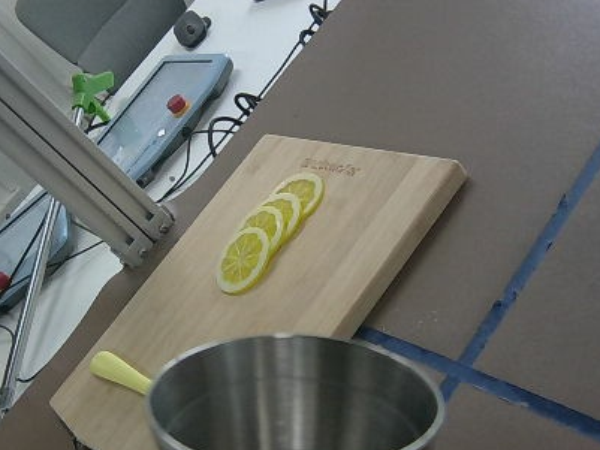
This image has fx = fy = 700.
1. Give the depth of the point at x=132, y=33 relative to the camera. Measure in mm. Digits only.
2223
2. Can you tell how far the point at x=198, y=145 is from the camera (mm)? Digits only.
1031
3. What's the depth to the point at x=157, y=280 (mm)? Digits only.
631
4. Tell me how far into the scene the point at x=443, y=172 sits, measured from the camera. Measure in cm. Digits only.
51.4
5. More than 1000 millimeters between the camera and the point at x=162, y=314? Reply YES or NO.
NO
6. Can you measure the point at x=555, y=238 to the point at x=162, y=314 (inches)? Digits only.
12.6
